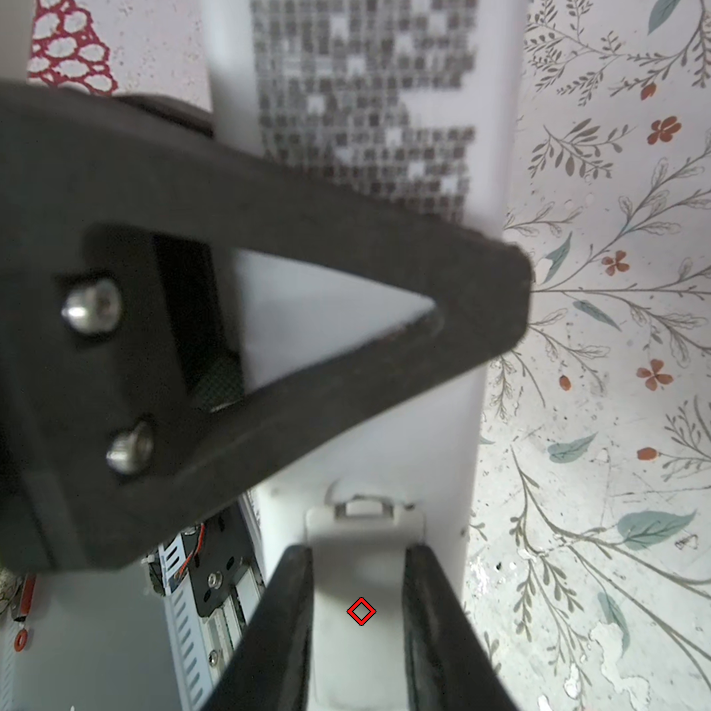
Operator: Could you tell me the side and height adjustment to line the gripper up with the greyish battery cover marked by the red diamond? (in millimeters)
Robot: Right 1 millimetre / down 12 millimetres
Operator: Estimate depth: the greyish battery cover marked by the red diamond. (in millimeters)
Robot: Around 99 millimetres
